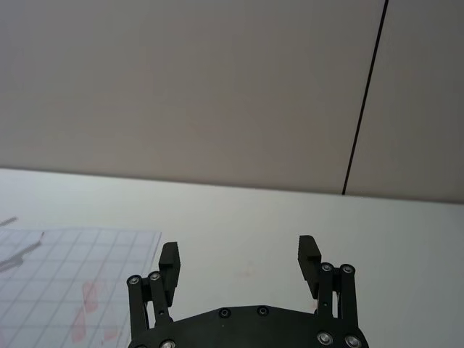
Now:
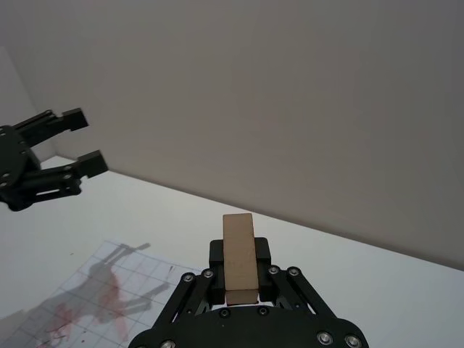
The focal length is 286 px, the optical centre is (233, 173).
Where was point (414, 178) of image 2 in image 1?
[231, 124]
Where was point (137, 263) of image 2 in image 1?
[2, 235]
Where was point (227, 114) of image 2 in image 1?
[81, 89]
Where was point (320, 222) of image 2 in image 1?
[176, 174]
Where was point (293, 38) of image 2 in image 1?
[126, 22]
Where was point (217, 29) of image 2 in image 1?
[58, 12]
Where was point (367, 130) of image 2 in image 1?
[194, 91]
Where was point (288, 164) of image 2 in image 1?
[142, 129]
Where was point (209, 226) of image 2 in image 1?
[78, 193]
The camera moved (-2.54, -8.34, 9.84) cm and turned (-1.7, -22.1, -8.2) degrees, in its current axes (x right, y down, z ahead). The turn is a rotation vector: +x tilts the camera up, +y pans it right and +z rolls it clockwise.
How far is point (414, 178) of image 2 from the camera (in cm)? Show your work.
In image 1: (231, 124)
Lens distortion: small
Corrected for the turn = (231, 124) rotated by (1.7, 22.1, 8.2) degrees = (355, 119)
Parallax in x = 355 - 414 = -59 px
Pixels from centre = 355 - 233 = 122 px
Depth = (focal length * move right - pixels from centre * move ahead) / parallax = (286 * (-2.54) - 122 * 9.84) / (-59) = (-726.44 - 1200.48) / (-59) = -1926.92 / (-59) = 32.7 cm
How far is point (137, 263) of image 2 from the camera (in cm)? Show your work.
In image 1: (2, 235)
Lens distortion: small
Corrected for the turn = (2, 235) rotated by (1.7, 22.1, 8.2) degrees = (142, 195)
Parallax in y = 195 - 263 = -68 px
Pixels from centre = 195 - 173 = 22 px
Depth = (focal length * move down - pixels from centre * move ahead) / parallax = (286 * (-8.34) - 22 * 9.84) / (-68) = (-2385.24 - 216.48) / (-68) = -2601.72 / (-68) = 38.3 cm
